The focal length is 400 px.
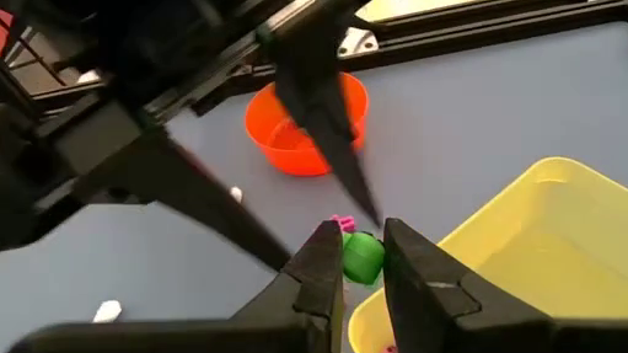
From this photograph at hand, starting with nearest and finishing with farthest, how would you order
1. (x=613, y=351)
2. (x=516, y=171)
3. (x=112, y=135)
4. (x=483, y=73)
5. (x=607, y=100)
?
(x=613, y=351) → (x=112, y=135) → (x=516, y=171) → (x=607, y=100) → (x=483, y=73)

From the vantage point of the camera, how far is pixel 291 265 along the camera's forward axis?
0.08 meters

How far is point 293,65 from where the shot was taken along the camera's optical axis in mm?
128

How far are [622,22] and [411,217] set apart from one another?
13.80 inches

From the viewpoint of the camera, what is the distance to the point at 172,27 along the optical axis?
109mm

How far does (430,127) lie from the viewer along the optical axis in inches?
15.33

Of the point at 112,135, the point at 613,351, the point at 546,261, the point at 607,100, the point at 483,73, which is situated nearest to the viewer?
the point at 613,351

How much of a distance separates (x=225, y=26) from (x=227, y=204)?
54mm

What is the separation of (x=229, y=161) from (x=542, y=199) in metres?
0.28

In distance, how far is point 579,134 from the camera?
34.7 centimetres

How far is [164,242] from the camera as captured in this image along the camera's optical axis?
1.187ft

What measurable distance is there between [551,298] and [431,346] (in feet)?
0.79

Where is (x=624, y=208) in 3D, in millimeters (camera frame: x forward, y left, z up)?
(235, -188, -19)

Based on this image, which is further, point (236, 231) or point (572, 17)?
point (572, 17)

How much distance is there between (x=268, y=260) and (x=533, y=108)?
0.35 meters

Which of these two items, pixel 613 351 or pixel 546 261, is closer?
pixel 613 351

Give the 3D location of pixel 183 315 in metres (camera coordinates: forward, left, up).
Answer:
(0.310, 0.101, -0.107)

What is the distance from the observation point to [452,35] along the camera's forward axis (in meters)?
0.45

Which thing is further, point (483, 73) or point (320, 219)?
point (483, 73)

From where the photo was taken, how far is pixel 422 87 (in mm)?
430

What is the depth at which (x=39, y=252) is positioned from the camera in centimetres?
38.4

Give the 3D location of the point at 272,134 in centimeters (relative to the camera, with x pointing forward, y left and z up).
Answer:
(41.9, 4.3, 4.3)

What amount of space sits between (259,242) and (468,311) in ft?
0.26
